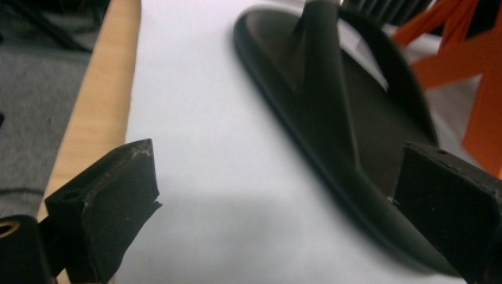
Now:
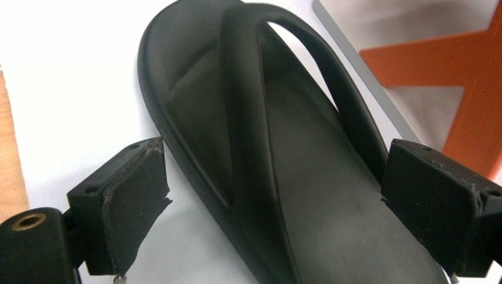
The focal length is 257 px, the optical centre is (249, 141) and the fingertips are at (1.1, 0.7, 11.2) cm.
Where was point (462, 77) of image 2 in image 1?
[479, 67]
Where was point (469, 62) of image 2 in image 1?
[484, 53]
